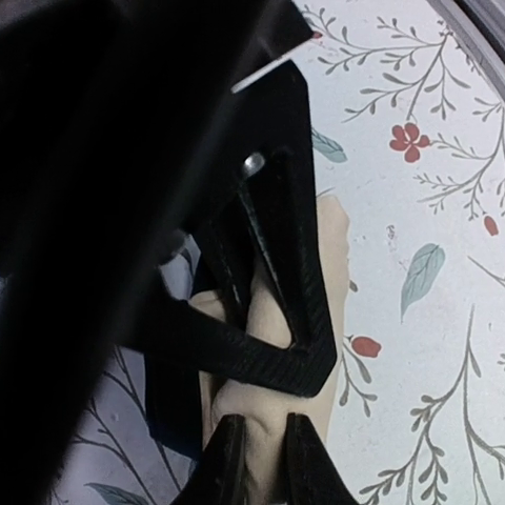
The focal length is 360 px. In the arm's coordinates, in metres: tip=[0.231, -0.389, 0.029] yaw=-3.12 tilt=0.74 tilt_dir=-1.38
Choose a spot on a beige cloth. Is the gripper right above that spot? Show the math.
Beige cloth: pixel (264, 407)
Where the gripper would land: (278, 412)
Gap right in the picture ≈ 0.000 m
Gap up in the picture ≈ 0.008 m
Picture right, in the arm's axes = (cos(yaw), sin(yaw)) = (cos(-3.12), sin(-3.12)) = (-1.000, -0.022)
Picture up, in the arm's axes = (-sin(yaw), cos(yaw)) = (0.022, -1.000)
Move = gap right * picture right + gap up * picture up = 0.000 * (-1.000, -0.022) + 0.008 * (0.022, -1.000) = (0.000, -0.008) m
Target = tip + move = (0.231, -0.389) + (0.000, -0.008) = (0.231, -0.397) m
Length of the move = sqrt(0.000^2 + (-0.008)^2) = 0.008 m
Lined up (within 0.02 m)? 0.008 < 0.02, so yes
